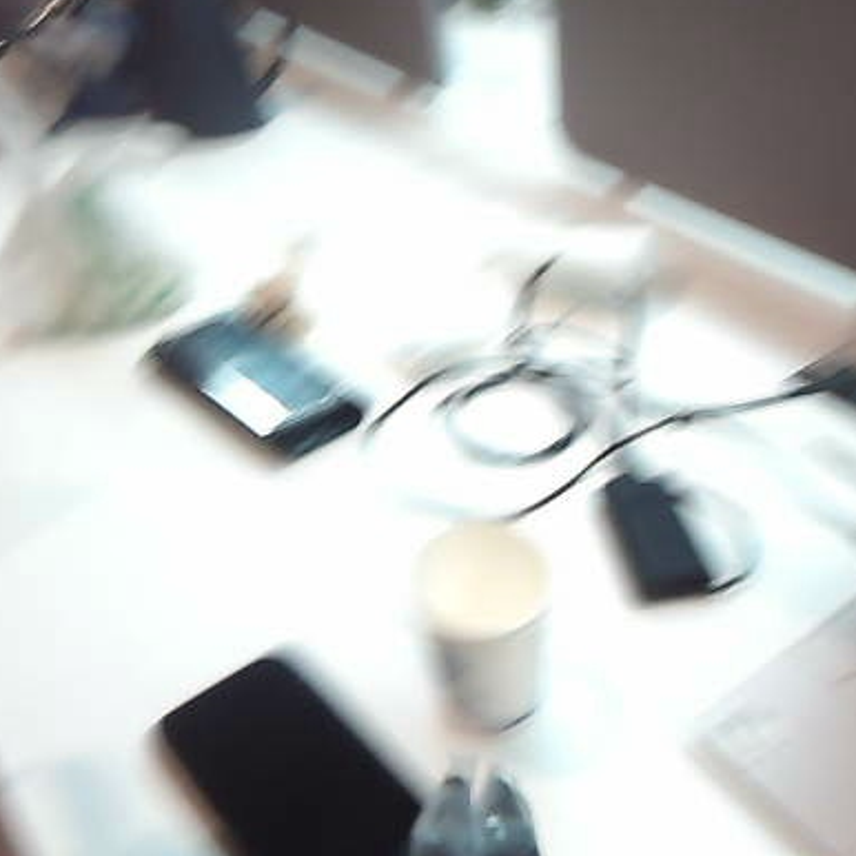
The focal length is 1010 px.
Q: sideways offset the phone at [287, 775] vs gripper
Roughly is fine. Use a full sentence.
A: Taken left-right from the claw, the phone at [287, 775] is located 0.13 meters left.
Q: How far in front of the end effector tip, along its axis, is the phone at [287, 775]? Roughly is fine. Use a full sentence.
A: The gripper's remaining advance to be level with the phone at [287, 775] is 0.25 meters.
